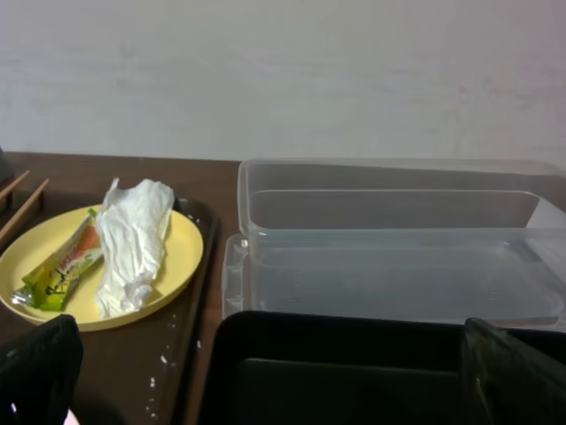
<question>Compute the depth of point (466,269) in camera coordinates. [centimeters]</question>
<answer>30.0cm</answer>
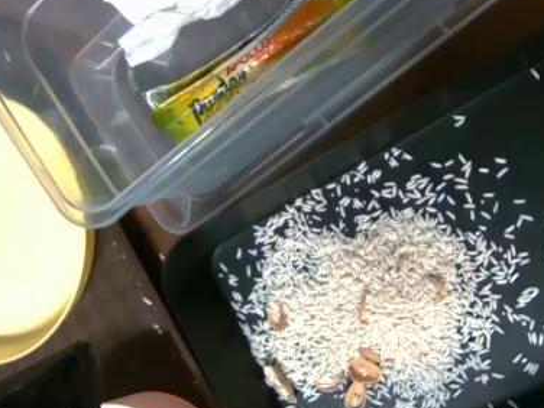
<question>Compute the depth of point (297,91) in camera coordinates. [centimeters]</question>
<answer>20.7cm</answer>
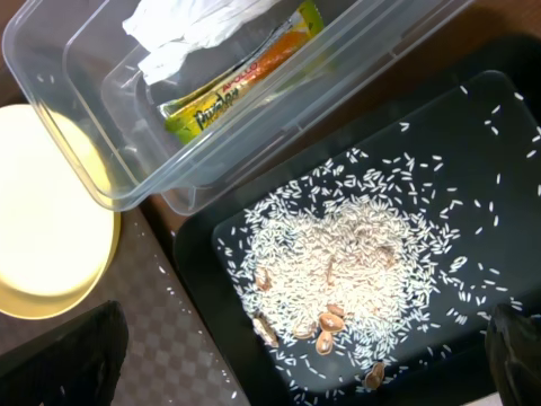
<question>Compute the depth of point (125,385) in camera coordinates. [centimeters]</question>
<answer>33.4cm</answer>
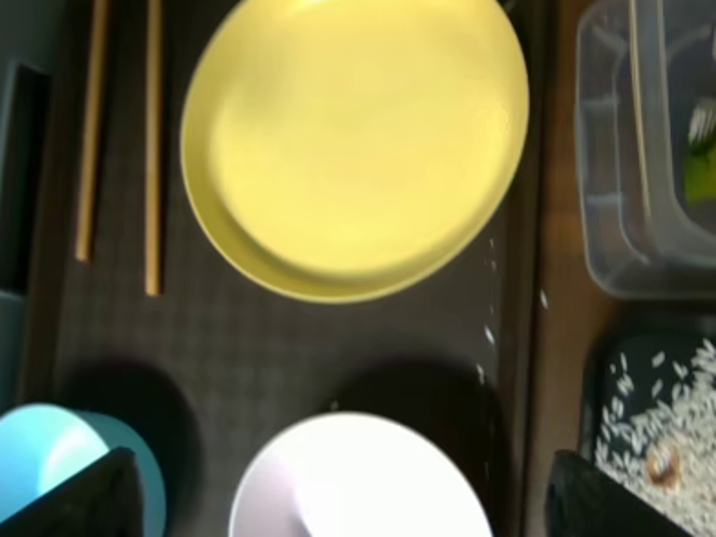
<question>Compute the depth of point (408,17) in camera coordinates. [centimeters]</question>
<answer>31.3cm</answer>
